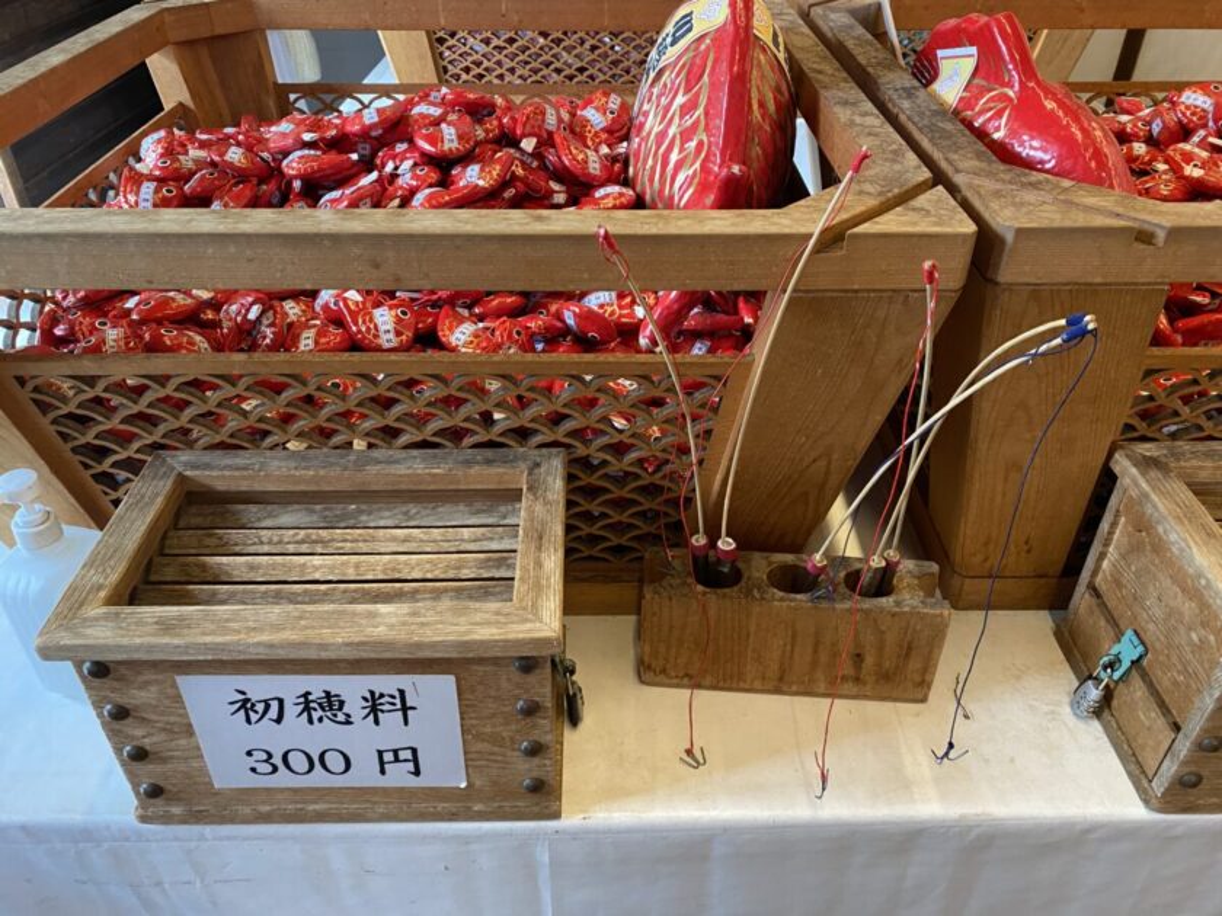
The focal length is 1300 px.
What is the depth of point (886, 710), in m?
1.123
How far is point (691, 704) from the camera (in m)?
1.119
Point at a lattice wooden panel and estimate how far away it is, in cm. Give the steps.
Pixel: (397, 418)
Opposite edges: (19, 383), (706, 429)
Size in the image = √((706 - 19)² + (429 - 383)²) = 689 px
Real size ≈ 57.3 cm
Depth = focal length · real size / size in the image = 1300 · 57.3 / 689 = 108.1 cm
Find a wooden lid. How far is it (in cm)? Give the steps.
Pixel: (326, 559)
Opposite edges: (73, 580), (562, 541)
Size in the image = √((562 - 73)² + (580 - 541)²) = 491 px
Real size ≈ 37.9 cm
Depth = focal length · real size / size in the image = 1300 · 37.9 / 491 = 100.3 cm
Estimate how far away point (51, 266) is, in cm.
94.9
